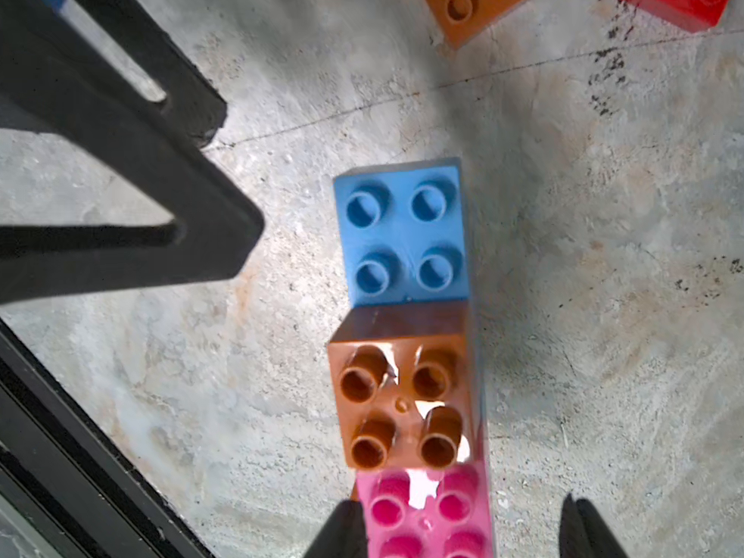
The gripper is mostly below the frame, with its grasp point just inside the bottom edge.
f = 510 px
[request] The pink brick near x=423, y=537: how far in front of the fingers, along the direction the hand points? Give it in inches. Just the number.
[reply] 0.7
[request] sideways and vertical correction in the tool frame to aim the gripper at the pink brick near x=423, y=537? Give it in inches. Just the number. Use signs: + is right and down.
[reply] [-0.3, 1.1]
